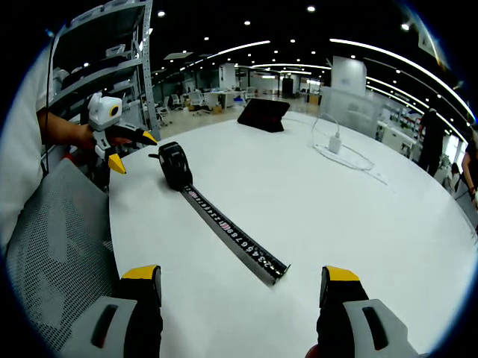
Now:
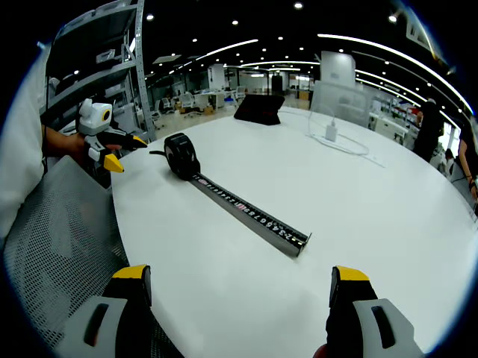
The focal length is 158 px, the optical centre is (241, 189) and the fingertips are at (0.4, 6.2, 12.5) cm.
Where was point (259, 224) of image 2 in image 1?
[239, 247]
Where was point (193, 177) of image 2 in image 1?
[185, 188]
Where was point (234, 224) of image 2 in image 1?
[216, 243]
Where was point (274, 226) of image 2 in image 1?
[254, 251]
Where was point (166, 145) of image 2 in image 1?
[160, 154]
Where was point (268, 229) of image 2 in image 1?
[247, 254]
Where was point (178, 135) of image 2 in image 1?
[171, 144]
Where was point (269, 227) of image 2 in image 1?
[249, 252]
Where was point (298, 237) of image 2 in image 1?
[277, 266]
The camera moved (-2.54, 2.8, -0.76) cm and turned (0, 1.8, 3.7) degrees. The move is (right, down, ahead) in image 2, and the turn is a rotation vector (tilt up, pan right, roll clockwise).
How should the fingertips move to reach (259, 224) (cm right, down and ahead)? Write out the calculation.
Match in image 1: (239, 247)
Lens distortion: too large to triangulate
Depth by eye ≈ 19.2 cm
Right of the camera = (x - centre x) × depth / focal length = (259 - 241) × 19.2 / 158 = 2.2 cm
Down from the camera = (y - centre y) × depth / focal length = (224 - 189) × 19.2 / 158 = 4.3 cm
Offset = (right, down, depth) - fingertips = (2.2, 4.3, 19.2) - (0.4, 6.2, 12.5) = (1.8, -1.9, 6.7) cm
Between the fingers? no
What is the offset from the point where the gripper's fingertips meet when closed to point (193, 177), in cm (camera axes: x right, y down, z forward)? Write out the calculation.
Match in image 1: (185, 188)
Lens distortion: small
With the camera's turn undone = (185, 188) rotated by (0, -1.8, -3.7) degrees = (179, 192)
Parallax in y = 192 - 177 = 15 px
Pixels from centre = 192 - 189 = 3 px
Depth = (focal length × move down - pixels from centre × move ahead) / parallax = (158 × 2.8 - 3 × (-0.76)) / 15 = (442.4 - (-2.28)) / 15 = 444.68 / 15 = 29.6 cm
Right of the camera ≈ -9.3 cm
Down from the camera ≈ -2.5 cm
Offset = (right, down, depth) - fingertips = (-9.3, -2.5, 29.6) - (0.4, 6.2, 12.5) = (-9.7, -8.7, 17.1) cm
Between the fingers? no
